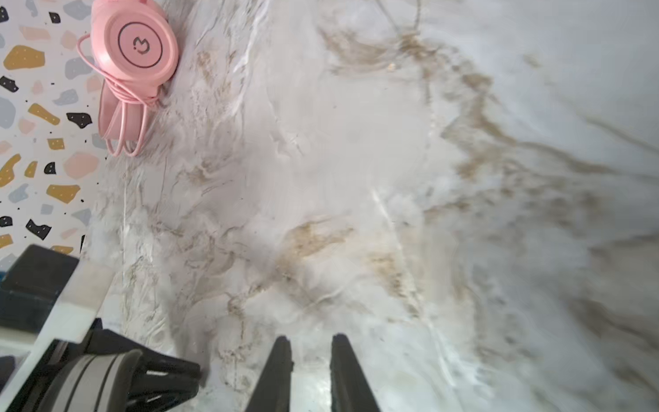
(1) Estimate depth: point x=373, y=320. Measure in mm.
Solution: 155
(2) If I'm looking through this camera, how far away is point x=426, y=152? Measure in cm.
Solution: 14.8
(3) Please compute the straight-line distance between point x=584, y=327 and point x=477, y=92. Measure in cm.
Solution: 9.2
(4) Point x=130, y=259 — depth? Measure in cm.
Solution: 39.3
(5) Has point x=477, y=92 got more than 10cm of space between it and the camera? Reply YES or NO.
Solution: YES.
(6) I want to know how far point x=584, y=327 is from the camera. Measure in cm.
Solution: 10.7
